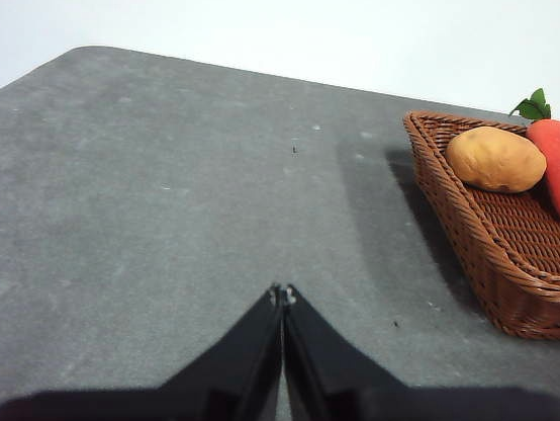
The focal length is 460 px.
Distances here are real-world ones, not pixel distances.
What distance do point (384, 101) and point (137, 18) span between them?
0.40 metres

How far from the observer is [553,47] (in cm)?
72.2

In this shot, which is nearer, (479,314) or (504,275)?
(504,275)

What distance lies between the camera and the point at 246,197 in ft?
1.34

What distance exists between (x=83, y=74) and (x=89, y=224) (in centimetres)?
35.1

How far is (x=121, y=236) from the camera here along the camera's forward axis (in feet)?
1.10

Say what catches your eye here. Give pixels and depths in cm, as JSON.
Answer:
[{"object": "woven basket", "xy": [518, 257], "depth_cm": 27.3}]

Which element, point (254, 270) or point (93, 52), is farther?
point (93, 52)

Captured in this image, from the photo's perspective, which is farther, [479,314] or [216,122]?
[216,122]

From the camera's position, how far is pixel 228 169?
449mm

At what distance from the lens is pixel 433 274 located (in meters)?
0.35

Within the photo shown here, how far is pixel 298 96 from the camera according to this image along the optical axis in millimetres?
678

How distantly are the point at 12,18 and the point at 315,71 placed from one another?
0.48m

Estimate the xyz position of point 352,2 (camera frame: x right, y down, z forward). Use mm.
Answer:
(109, -314, 693)

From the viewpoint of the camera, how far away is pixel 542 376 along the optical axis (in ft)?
0.94

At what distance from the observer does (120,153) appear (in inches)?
17.35

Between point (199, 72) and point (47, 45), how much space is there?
255 mm

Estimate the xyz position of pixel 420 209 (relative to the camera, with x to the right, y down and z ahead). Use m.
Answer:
(0.134, 0.000, 0.439)
